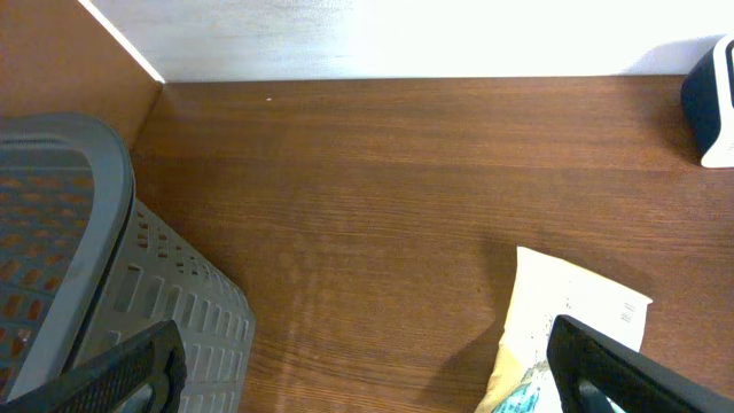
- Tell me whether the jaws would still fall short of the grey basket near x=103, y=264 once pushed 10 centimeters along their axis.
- no
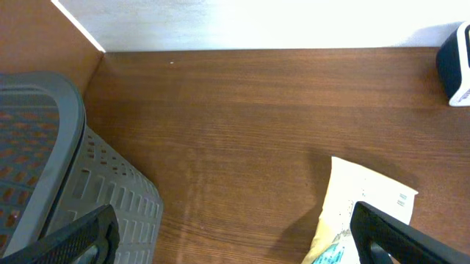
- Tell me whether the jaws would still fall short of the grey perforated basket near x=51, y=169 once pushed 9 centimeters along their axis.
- no
